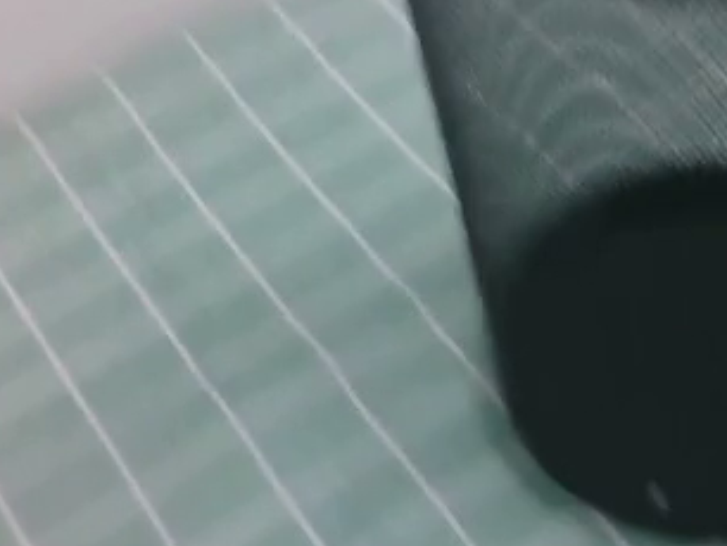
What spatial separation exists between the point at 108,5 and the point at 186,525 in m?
0.279

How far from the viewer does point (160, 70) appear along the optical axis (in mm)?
730

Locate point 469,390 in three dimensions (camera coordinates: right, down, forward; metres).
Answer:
(0.042, 0.047, 0.568)

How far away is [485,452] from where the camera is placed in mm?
547

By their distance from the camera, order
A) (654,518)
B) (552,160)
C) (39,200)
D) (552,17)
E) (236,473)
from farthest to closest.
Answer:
(39,200)
(236,473)
(654,518)
(552,160)
(552,17)

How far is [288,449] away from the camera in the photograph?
22.23 inches

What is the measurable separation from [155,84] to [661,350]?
1.157 ft

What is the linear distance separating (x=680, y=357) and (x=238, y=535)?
0.620 feet

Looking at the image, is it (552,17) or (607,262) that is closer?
(552,17)

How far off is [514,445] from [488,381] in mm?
33

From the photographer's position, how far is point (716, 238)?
415 millimetres

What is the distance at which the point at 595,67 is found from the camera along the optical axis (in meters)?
0.381

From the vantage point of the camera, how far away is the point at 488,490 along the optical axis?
1.758 ft

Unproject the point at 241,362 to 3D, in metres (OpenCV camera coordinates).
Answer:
(-0.051, 0.037, 0.599)

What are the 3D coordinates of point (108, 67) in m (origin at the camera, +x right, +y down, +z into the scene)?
(-0.125, -0.100, 0.731)

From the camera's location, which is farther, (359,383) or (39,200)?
(39,200)

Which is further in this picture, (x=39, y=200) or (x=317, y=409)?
(x=39, y=200)

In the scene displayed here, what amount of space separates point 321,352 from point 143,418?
77 millimetres

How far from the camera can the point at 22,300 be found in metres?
0.643

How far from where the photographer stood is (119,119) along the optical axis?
71.1 centimetres

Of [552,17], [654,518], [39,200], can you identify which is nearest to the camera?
[552,17]

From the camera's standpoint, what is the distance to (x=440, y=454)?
1.808ft

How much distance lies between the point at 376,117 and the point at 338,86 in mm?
30
